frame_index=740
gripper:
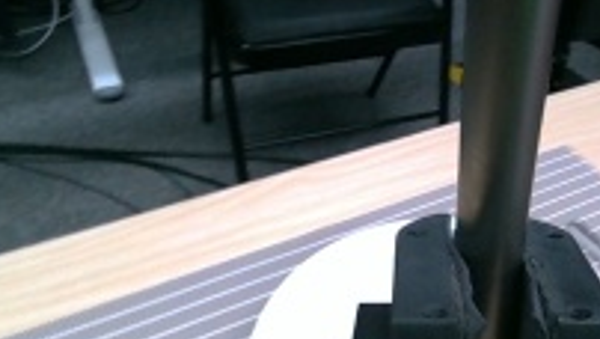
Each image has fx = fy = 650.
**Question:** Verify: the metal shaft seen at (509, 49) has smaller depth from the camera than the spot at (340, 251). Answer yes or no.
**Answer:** yes

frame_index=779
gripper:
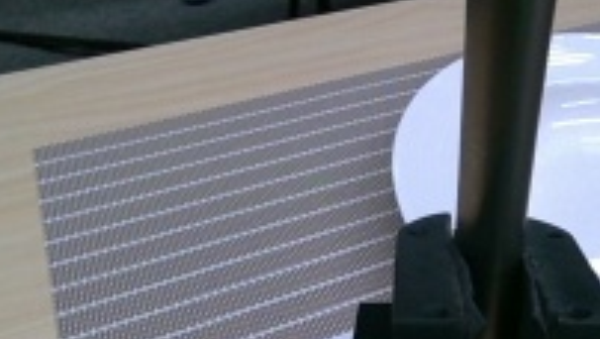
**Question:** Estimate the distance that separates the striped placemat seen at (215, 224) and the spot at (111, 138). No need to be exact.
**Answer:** 8 cm

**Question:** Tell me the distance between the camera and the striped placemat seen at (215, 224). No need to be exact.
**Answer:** 29 cm

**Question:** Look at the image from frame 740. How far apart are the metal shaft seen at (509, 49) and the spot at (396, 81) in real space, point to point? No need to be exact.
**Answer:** 173 cm

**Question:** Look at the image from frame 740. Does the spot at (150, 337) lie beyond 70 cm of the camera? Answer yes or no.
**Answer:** no

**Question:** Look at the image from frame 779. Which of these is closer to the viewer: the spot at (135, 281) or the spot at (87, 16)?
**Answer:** the spot at (135, 281)

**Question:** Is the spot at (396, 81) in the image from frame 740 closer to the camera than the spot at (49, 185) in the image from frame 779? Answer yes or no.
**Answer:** no

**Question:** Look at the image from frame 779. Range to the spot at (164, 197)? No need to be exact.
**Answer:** 30 cm

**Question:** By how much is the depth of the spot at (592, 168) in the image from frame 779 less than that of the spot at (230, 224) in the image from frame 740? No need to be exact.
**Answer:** 16 cm

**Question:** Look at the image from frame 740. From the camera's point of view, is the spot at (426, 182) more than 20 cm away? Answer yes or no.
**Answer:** yes

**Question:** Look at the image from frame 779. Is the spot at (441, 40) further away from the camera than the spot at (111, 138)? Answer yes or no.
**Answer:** yes

